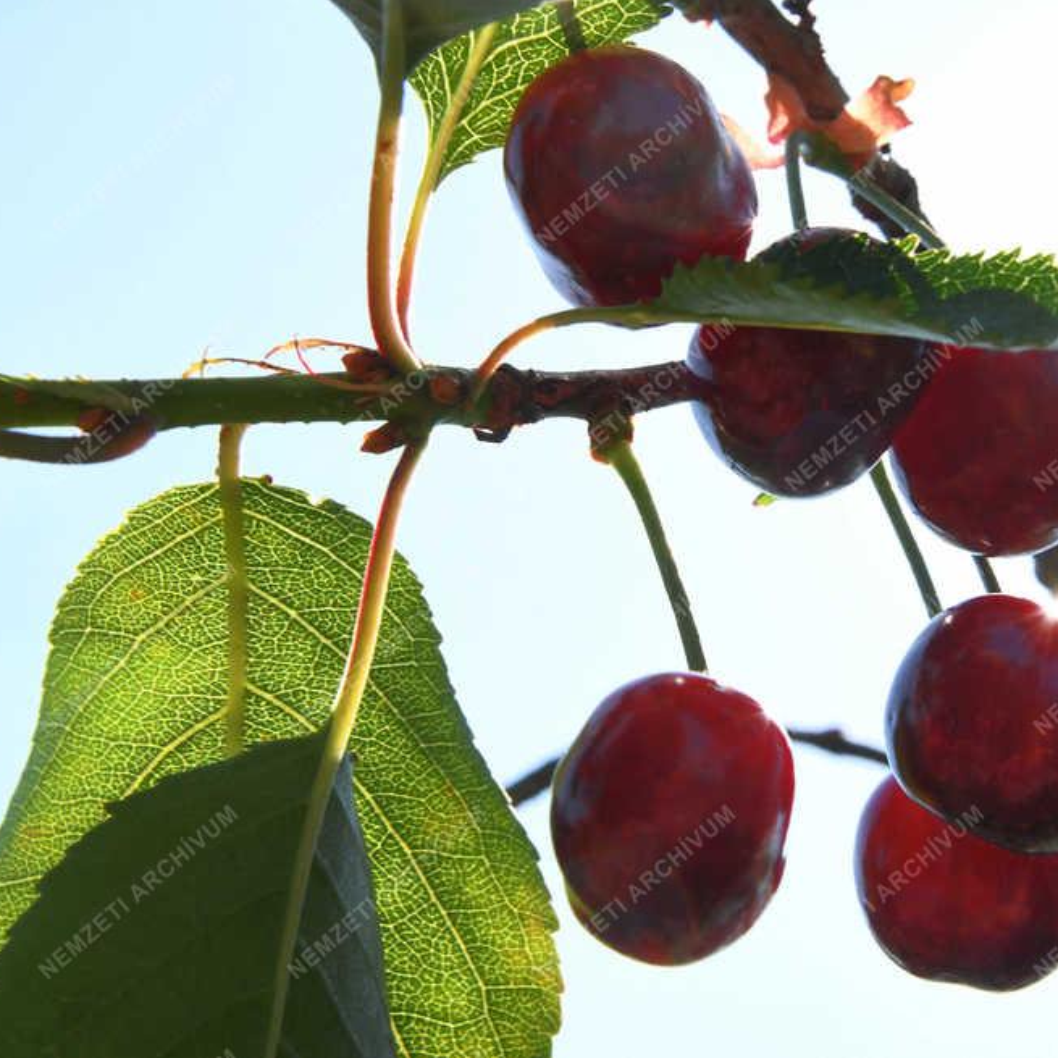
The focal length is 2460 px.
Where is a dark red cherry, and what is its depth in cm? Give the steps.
Pixel: (672, 818)
Edges: (650, 960), (695, 675)
Span in the image = √((695 - 650)² + (960 - 675)²) = 289 px
Actual span ≈ 2.4 cm
Distance from the camera = focal length × actual span / span in the image = 2460 × 2.4 / 289 = 20.4 cm
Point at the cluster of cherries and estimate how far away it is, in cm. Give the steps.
Pixel: (816, 430)
Edges: (651, 54), (976, 986)
Span in the image = √((976 - 651)² + (986 - 54)²) = 987 px
Actual span ≈ 8.2 cm
Distance from the camera = focal length × actual span / span in the image = 2460 × 8.2 / 987 = 20.4 cm
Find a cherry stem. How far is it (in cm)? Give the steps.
Pixel: (882, 467)
Edges: (787, 139), (932, 616)
Span in the image = √((932 - 787)² + (616 - 139)²) = 499 px
Actual span ≈ 4.5 cm
Distance from the camera = focal length × actual span / span in the image = 2460 × 4.5 / 499 = 22.2 cm
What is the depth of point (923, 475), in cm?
20.8
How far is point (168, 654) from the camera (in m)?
0.233
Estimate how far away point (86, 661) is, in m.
0.233
